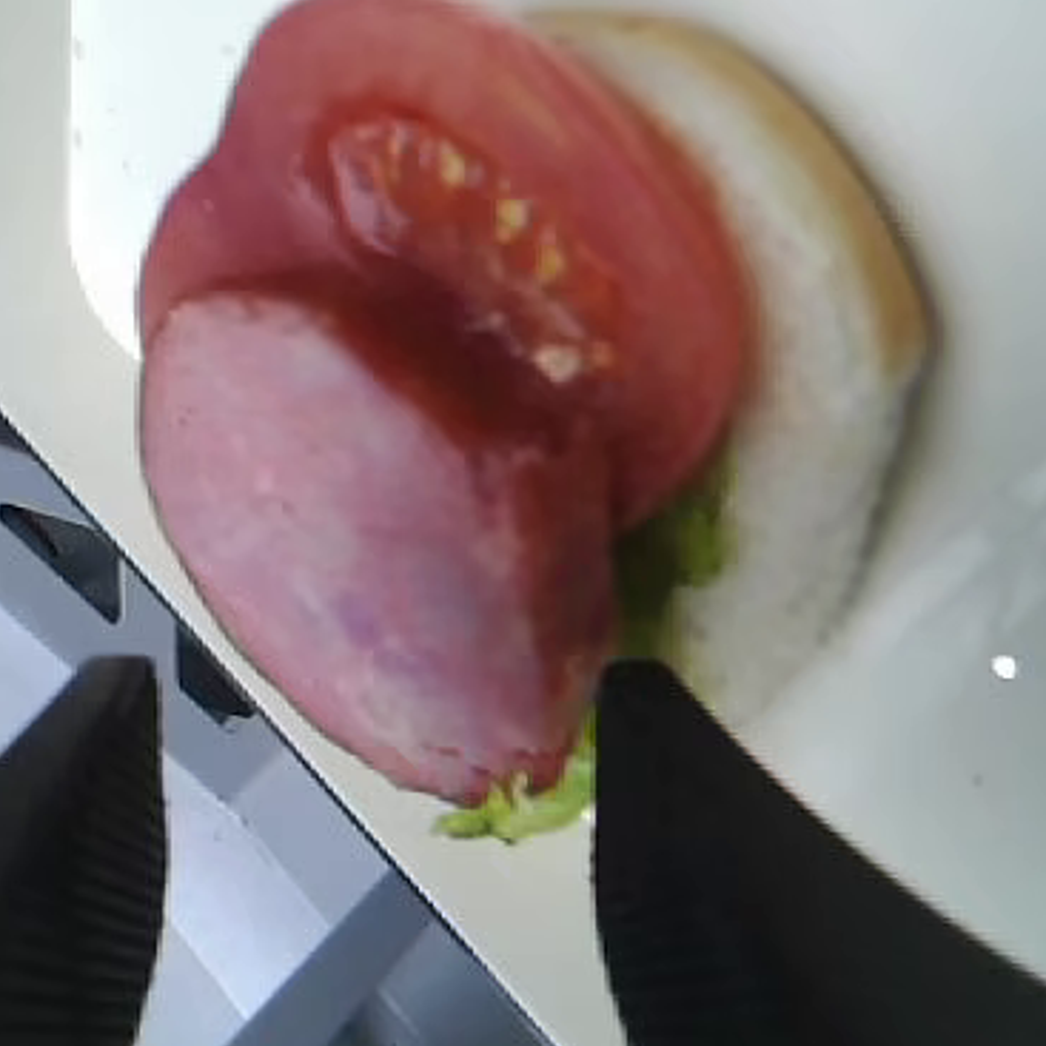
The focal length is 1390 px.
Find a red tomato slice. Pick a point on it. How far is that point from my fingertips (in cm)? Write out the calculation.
Where the fingertips would meet: at (378, 768), depth: about 11.9 cm
Red tomato slice: at (408, 135), depth: about 13.1 cm
Forward = object depth - fingertip depth = 13.1 - 11.9 = 1.2 cm
Right of the fingertips: about 0.3 cm
Down from the fingertips: about -5.6 cm
Straight-line distance = sqrt(forward^2 + right^2 + down^2) = sqrt(1.2^2 + 0.3^2 + (-5.6)^2) = 5.7 cm
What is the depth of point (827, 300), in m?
0.12
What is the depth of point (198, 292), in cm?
15.8
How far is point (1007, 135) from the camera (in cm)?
12.1
